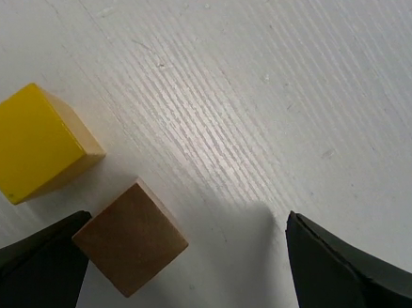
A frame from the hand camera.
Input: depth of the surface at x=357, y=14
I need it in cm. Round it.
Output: 17
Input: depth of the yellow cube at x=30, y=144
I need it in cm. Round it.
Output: 10
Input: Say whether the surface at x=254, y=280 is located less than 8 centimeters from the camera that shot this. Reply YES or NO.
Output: NO
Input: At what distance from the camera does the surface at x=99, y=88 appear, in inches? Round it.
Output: 6
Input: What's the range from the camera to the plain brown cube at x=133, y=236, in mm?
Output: 103
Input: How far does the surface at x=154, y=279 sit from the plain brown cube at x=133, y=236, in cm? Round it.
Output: 6
